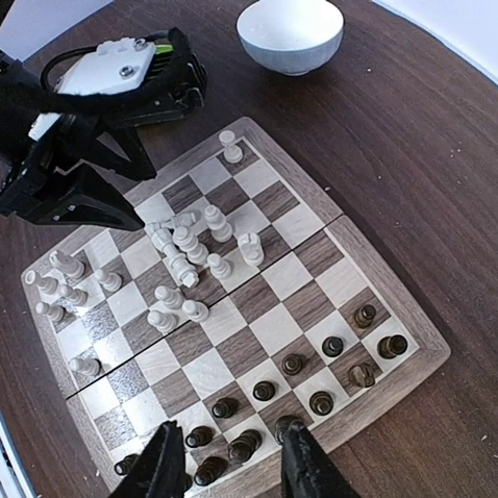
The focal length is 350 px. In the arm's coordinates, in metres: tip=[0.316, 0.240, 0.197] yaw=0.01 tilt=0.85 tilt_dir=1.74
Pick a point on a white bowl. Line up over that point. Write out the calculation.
White bowl: pixel (290, 31)
Where the gripper would land: (271, 410)
Offset right in the picture ~ 0.054 m
Offset up in the picture ~ 0.405 m
Picture right, in the arm's axes = (cos(yaw), sin(yaw)) = (cos(0.01), sin(0.01)) = (1.000, 0.010)
Picture up, in the arm's axes = (-sin(yaw), cos(yaw)) = (-0.010, 1.000)
Move = offset right * picture right + offset up * picture up = 0.054 * (1.000, 0.010) + 0.405 * (-0.010, 1.000) = (0.050, 0.406) m
Target = tip + move = (0.316, 0.240) + (0.050, 0.406) = (0.366, 0.646) m
Length of the move = sqrt(0.050**2 + 0.406**2) = 0.409 m
Lined up before moving (within 0.02 m)? 0.409 >= 0.02, so no
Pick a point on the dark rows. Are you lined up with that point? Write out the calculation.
Dark rows: pixel (294, 365)
Where the gripper would land: (271, 410)
Offset right in the picture ~ 0.018 m
Offset up in the picture ~ 0.033 m
Picture right, in the arm's axes = (cos(yaw), sin(yaw)) = (cos(0.01), sin(0.01)) = (1.000, 0.010)
Picture up, in the arm's axes = (-sin(yaw), cos(yaw)) = (-0.010, 1.000)
Move = offset right * picture right + offset up * picture up = 0.018 * (1.000, 0.010) + 0.033 * (-0.010, 1.000) = (0.018, 0.033) m
Target = tip + move = (0.316, 0.240) + (0.018, 0.033) = (0.334, 0.273) m
Length of the move = sqrt(0.018**2 + 0.033**2) = 0.038 m
Lined up (within 0.02 m)? 0.038 >= 0.02, so no
